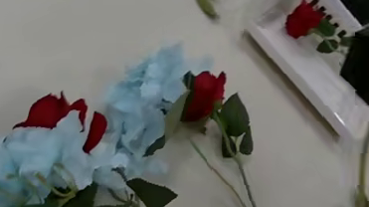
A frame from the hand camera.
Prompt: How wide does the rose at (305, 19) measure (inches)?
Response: About 3.1 inches

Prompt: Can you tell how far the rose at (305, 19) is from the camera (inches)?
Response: About 33.1 inches

